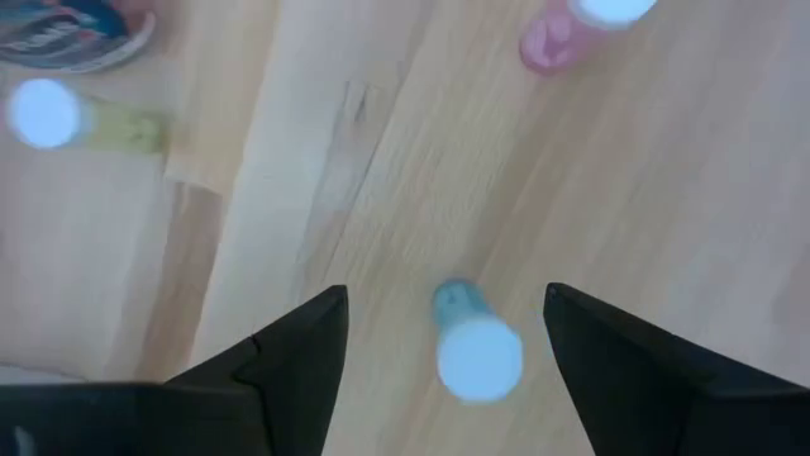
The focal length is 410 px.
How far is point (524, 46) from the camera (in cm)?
17.2
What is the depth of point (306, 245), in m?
0.228
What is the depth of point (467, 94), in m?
0.177
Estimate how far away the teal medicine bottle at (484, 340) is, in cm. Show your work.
Physical size: about 2.6 cm
Endpoints: (436, 343), (521, 338)
Apparent size = sqrt((521 - 436)^2 + (343 - 338)^2) = 85 px
Distance = focal length * physical size / apparent size = 410 * 2.6 / 85 = 12.5 cm
